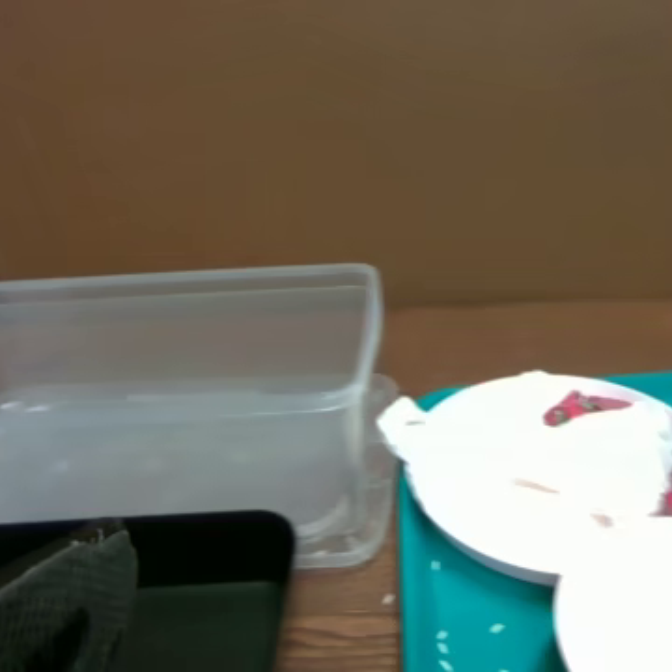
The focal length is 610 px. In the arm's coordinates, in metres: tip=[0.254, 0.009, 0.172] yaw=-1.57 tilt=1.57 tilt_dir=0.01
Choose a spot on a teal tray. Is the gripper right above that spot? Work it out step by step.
Teal tray: at (476, 613)
Going straight down, the gripper lands: below the image
Gap right in the image: about 0.019 m
Gap up in the image: about 0.135 m
Image right, in the arm's axes = (cos(yaw), sin(yaw)) = (cos(-1.57), sin(-1.57)) = (0.001, -1.000)
Image up, in the arm's axes = (-sin(yaw), cos(yaw)) = (1.000, 0.001)
Move = gap right * image right + gap up * image up = 0.019 * (0.001, -1.000) + 0.135 * (1.000, 0.001) = (0.135, -0.019) m
New position = tip + move = (0.254, 0.009) + (0.135, -0.019) = (0.389, -0.010) m
Length of the move = sqrt(0.135^2 + (-0.019)^2) = 0.136 m
Lined up (within 0.02 m)? 0.136 >= 0.02, so no
